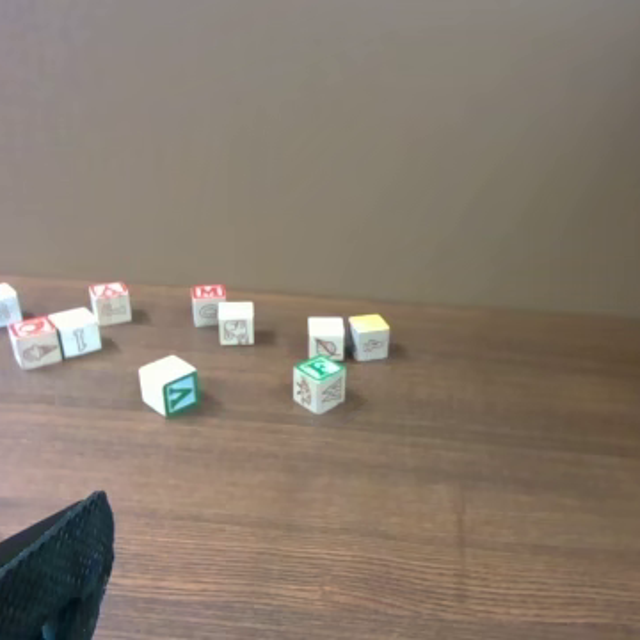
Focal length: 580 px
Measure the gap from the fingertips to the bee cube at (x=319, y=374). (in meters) Approximately 0.343 meters
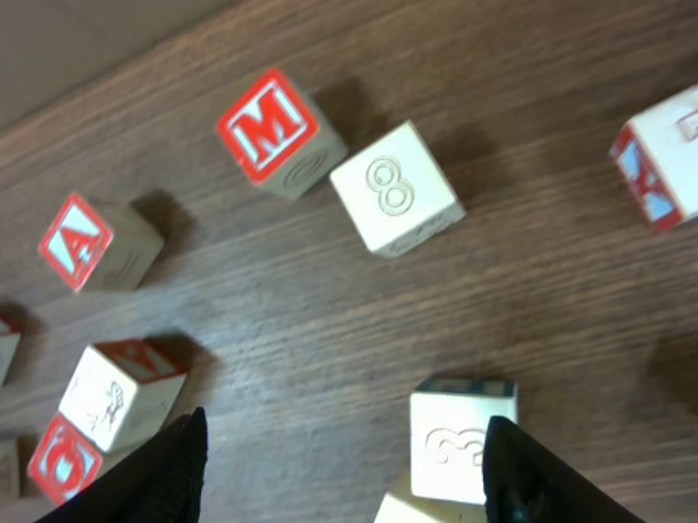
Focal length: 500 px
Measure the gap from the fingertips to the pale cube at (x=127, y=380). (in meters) Approximately 0.119 meters
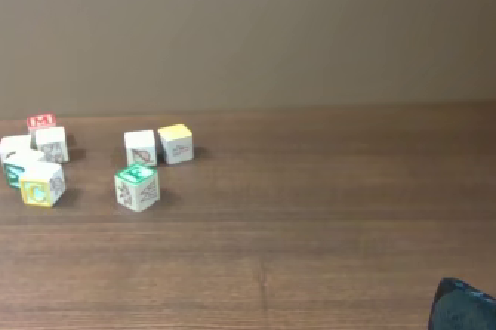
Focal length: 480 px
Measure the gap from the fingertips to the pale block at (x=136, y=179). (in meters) Approximately 0.343 meters
